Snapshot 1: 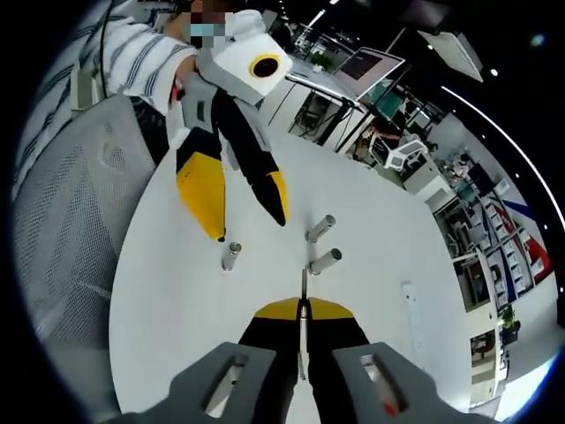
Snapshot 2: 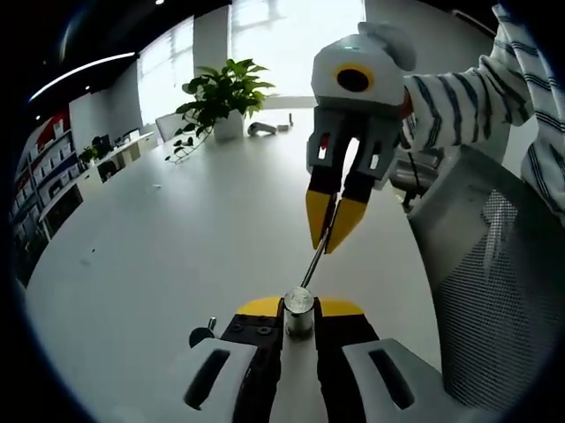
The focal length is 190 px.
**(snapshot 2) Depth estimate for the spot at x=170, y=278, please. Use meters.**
0.189

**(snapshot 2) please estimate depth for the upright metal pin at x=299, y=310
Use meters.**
0.108

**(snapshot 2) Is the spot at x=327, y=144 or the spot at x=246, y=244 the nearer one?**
spot at x=327, y=144

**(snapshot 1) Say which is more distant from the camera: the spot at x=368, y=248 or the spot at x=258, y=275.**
spot at x=368, y=248

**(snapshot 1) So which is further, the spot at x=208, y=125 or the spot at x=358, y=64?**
spot at x=358, y=64

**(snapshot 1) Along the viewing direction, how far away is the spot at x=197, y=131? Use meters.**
0.093

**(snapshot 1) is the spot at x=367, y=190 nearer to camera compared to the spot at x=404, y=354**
No

